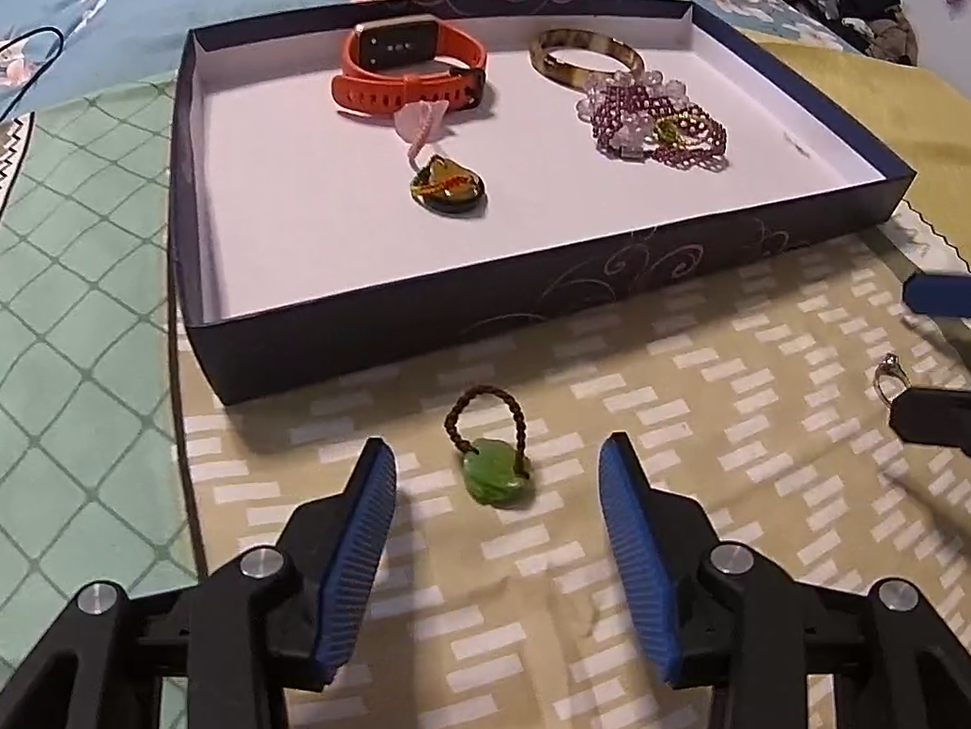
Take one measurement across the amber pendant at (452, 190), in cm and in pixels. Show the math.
True span ≈ 2.5 cm
Opposite edges: (417, 173), (479, 204)
Span in the image = √((479 - 417)² + (204 - 173)²) = 69 px
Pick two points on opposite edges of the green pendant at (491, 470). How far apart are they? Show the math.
True span ≈ 1.7 cm
Opposite edges: (477, 440), (507, 504)
Span in the image = √((507 - 477)² + (504 - 440)²) = 71 px
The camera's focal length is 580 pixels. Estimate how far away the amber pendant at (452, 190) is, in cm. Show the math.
Distance = focal length · true span / span in the image = 580 · 2.5 / 69 = 21.0 cm
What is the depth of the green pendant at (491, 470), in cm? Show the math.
Distance = focal length · true span / span in the image = 580 · 1.7 / 71 = 13.9 cm
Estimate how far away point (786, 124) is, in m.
0.285
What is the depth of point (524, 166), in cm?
22.0
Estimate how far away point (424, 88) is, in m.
0.222
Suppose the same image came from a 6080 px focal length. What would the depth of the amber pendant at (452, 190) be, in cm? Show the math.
Distance = focal length · true span / span in the image = 6080 · 2.5 / 69 = 220.3 cm
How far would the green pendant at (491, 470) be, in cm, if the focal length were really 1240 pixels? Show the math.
Distance = focal length · true span / span in the image = 1240 · 1.7 / 71 = 29.7 cm
